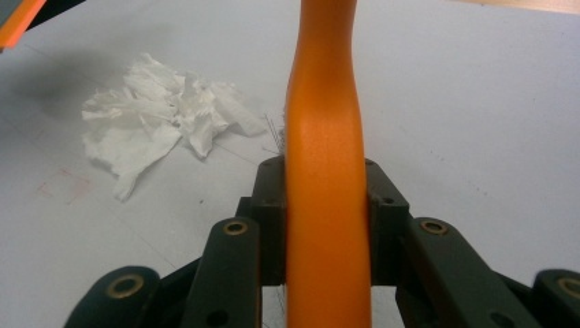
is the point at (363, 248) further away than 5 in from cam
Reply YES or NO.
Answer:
NO.
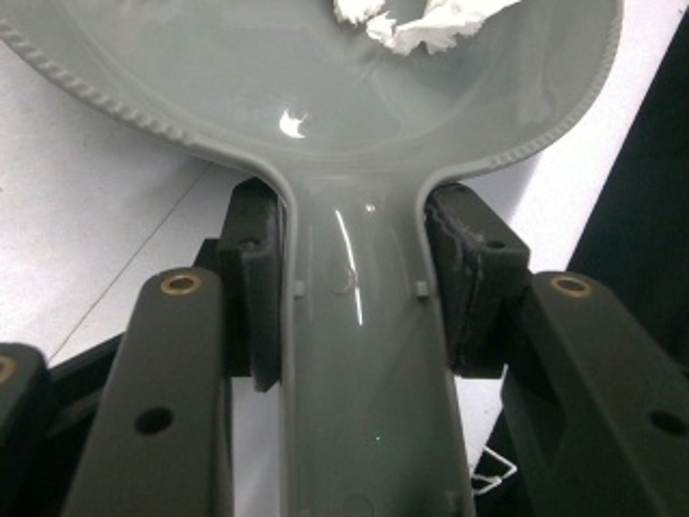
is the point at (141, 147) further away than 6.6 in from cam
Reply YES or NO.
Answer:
NO.
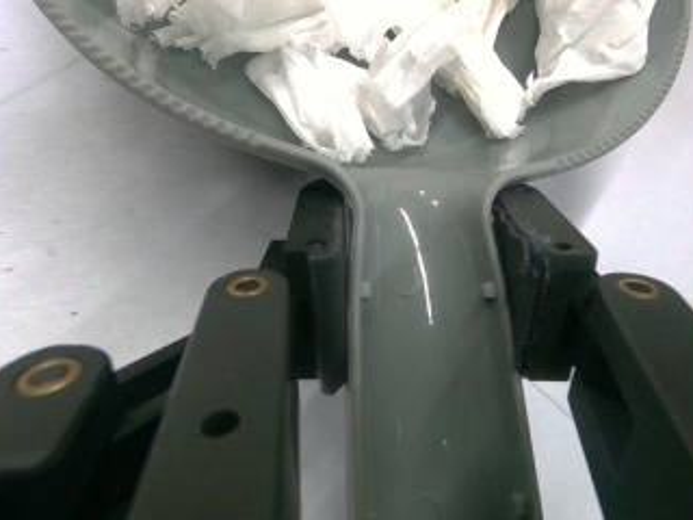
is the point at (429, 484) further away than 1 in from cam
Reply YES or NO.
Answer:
YES.
